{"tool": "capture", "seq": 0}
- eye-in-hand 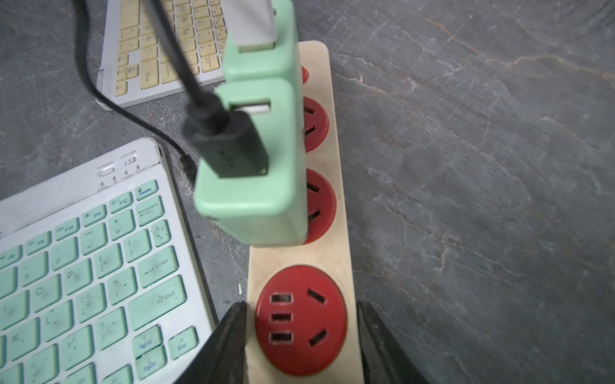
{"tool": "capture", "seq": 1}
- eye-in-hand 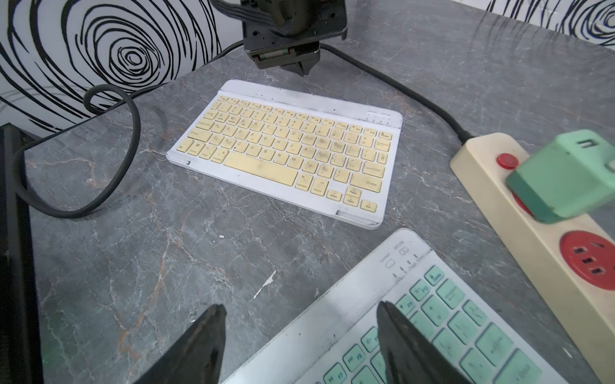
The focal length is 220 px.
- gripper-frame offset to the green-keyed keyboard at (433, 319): Right: 93 millimeters, down: 56 millimeters and forward: 37 millimeters
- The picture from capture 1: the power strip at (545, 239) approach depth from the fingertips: 61 millimeters
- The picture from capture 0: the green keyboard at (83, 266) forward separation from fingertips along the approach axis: 29 millimeters
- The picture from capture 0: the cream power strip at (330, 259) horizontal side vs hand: Right
